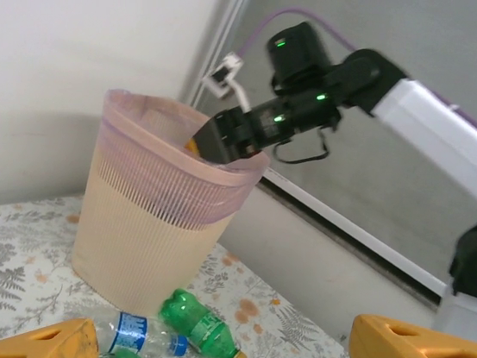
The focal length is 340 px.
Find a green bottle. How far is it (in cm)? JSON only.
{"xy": [200, 326], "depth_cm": 53.9}
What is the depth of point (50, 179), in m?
0.76
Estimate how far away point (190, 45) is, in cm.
85.6
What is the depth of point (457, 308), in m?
0.37
